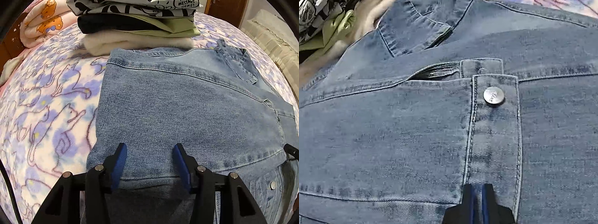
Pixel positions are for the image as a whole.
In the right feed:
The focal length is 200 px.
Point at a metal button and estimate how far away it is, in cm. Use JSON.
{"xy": [493, 96], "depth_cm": 15.9}
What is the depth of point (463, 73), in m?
0.177
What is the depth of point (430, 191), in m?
0.133
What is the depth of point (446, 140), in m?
0.150
